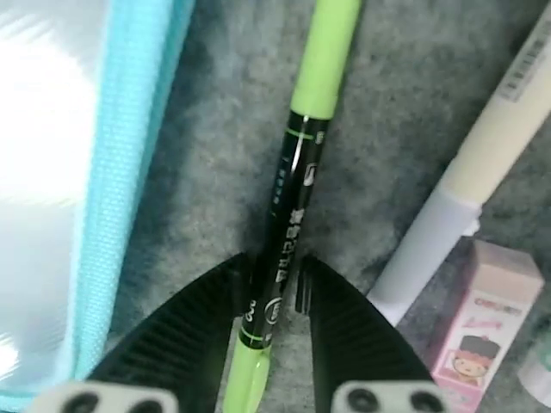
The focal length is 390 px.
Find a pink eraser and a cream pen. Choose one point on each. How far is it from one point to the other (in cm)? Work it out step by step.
Pink eraser: at (477, 330), depth ≈ 10.6 cm
Cream pen: at (483, 163), depth ≈ 8.8 cm
Offset in the image plane ≈ 4.4 cm
Depth offset = 10.6 - 8.8 = 1.8 cm
Distance = √(offset in the image plane² + depth offset²) = √(4.4² + 1.8²) = 4.8 cm
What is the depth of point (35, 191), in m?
0.108
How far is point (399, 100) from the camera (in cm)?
9.4
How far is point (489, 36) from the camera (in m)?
0.087
